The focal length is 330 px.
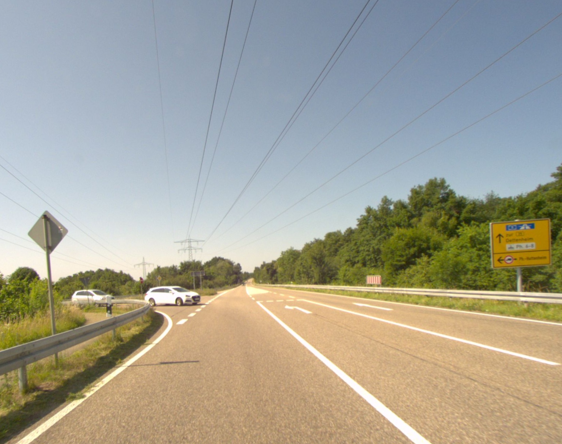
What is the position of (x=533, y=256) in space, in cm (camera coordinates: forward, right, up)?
(1492, 1014, -159)

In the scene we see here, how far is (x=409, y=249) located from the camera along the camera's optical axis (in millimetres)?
35475

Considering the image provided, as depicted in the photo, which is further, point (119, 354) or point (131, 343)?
point (131, 343)

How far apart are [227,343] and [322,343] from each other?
8.36 feet

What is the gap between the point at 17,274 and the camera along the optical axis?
2122 inches

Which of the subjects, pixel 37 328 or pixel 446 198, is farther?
pixel 446 198

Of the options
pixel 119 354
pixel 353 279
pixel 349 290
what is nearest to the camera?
pixel 119 354

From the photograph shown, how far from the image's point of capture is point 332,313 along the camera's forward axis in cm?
1534

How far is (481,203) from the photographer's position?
63.8 m

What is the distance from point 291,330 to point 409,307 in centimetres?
873

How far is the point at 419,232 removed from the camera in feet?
116

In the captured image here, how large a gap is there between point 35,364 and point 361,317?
1159 centimetres

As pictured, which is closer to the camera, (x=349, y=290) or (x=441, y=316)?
(x=441, y=316)

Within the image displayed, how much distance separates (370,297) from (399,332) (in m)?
14.4

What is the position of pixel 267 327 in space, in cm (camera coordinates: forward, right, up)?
(1129, -51, -373)

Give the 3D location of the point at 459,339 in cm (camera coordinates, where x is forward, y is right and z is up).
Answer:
(856, 444, -301)

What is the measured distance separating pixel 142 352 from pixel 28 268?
6549 cm

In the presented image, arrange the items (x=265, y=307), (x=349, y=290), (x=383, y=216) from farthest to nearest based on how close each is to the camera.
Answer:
(x=383, y=216)
(x=349, y=290)
(x=265, y=307)

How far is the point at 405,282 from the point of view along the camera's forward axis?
29025 millimetres

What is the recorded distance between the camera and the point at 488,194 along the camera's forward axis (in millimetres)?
62272

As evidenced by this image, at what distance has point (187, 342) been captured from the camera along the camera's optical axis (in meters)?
8.70

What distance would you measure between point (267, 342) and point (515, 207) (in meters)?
50.2

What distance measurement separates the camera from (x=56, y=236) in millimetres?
5573
